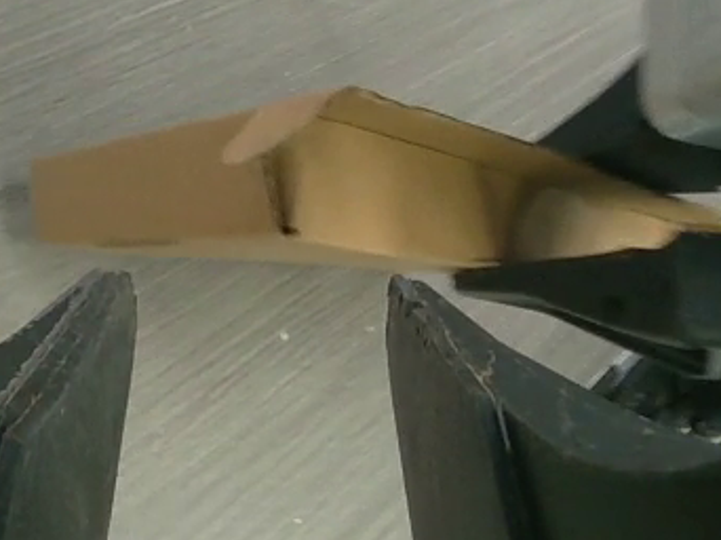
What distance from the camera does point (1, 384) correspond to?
0.090 meters

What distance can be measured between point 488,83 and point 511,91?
20 millimetres

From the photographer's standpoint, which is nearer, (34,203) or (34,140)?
(34,203)

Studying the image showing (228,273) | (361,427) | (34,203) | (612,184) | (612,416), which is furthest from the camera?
(361,427)

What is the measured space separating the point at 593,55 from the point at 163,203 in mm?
400

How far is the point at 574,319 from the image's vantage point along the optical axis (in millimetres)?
227

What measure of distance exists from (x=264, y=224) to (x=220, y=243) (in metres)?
0.037

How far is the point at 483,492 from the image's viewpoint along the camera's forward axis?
3.46 inches

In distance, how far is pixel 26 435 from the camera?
83 mm

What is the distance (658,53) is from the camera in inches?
5.15

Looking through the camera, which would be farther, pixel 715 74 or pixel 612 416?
pixel 715 74

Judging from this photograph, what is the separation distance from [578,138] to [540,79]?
290mm

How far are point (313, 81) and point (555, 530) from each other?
0.348m

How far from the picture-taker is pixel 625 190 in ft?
0.864

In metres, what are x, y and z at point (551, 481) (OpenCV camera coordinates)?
(0.015, 0.016, 0.068)

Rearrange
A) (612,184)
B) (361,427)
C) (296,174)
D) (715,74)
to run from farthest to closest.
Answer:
1. (361,427)
2. (612,184)
3. (296,174)
4. (715,74)

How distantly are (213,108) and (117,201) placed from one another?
0.407 feet

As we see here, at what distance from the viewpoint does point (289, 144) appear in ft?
0.624

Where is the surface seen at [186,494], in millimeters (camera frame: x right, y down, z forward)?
(-69, 88, 329)

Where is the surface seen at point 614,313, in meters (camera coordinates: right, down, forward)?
(0.059, 0.010, 0.204)

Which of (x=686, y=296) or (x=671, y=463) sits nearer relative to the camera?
(x=671, y=463)

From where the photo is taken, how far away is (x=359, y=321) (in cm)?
39.5

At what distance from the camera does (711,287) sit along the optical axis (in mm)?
167
